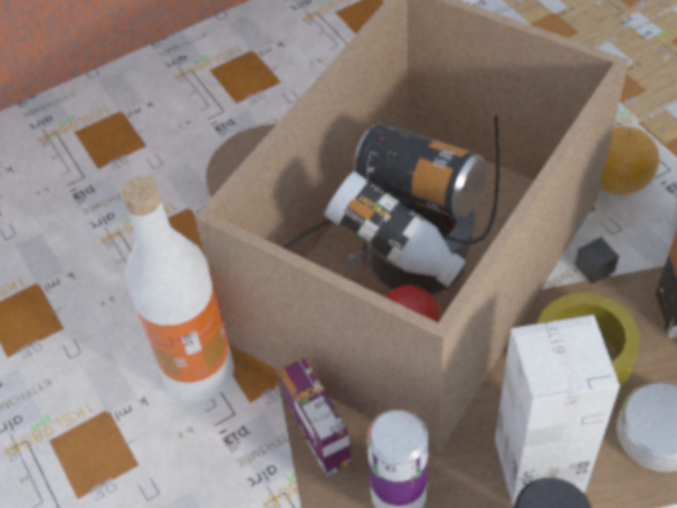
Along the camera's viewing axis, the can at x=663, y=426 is 39.5 inches out.
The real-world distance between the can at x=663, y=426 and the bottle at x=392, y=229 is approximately 12.8 inches.
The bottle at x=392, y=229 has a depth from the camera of 38.5 inches.
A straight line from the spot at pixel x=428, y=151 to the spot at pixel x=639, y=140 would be 11.5 inches long.
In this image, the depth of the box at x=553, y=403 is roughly 33.2 inches.
